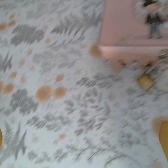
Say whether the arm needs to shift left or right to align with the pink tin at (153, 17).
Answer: Right.
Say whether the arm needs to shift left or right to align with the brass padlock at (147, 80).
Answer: Right.
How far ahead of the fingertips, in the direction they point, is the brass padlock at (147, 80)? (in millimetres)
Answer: 203 millimetres.
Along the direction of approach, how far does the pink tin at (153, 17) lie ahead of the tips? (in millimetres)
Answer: 246 millimetres.
